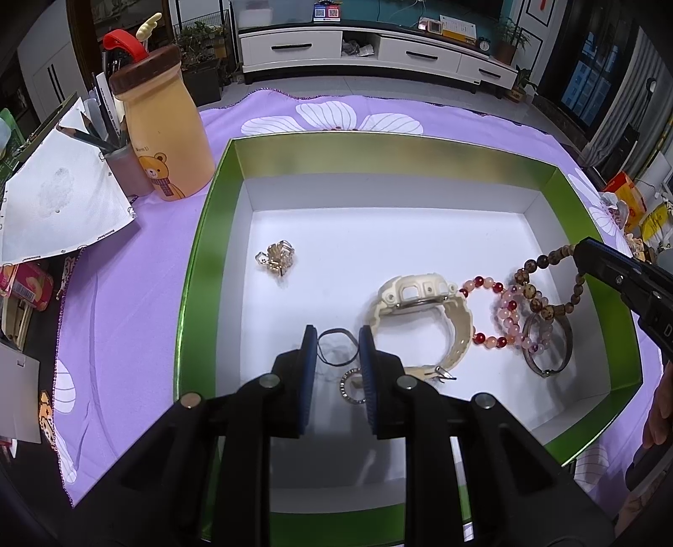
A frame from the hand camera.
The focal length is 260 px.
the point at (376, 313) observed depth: 137 millimetres
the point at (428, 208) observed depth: 209 millimetres
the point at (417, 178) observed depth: 178 millimetres
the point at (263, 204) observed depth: 192 millimetres
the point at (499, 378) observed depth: 143 millimetres
